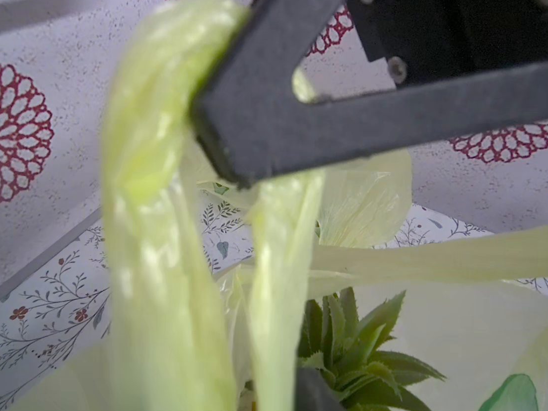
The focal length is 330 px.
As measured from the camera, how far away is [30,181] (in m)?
0.41

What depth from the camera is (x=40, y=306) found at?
0.40 meters

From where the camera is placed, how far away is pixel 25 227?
426mm

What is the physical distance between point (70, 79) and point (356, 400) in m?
0.47

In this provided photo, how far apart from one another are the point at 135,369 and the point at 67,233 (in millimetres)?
525

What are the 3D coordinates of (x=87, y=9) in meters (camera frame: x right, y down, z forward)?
(-0.248, -0.243, 0.413)

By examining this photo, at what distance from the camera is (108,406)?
21.3cm

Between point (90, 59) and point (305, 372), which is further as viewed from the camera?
point (90, 59)

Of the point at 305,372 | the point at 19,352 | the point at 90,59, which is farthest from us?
the point at 90,59

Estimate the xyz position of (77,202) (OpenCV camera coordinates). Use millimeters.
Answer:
(-308, -5, 493)

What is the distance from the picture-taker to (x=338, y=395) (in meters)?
0.15

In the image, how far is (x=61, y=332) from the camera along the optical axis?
1.247 feet

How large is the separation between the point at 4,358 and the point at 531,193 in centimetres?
81.3

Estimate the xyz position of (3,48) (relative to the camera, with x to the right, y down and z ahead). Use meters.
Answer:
(-0.299, -0.163, 0.337)

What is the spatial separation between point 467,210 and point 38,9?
75.5 cm

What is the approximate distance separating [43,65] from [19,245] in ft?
0.74

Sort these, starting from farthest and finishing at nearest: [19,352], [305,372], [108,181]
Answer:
[19,352], [305,372], [108,181]

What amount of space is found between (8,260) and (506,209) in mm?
816

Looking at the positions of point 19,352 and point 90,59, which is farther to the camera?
point 90,59

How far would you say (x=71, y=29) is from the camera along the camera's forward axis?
403mm

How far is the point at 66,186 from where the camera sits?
0.47 meters

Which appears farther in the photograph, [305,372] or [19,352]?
[19,352]

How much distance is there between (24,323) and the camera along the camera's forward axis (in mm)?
381
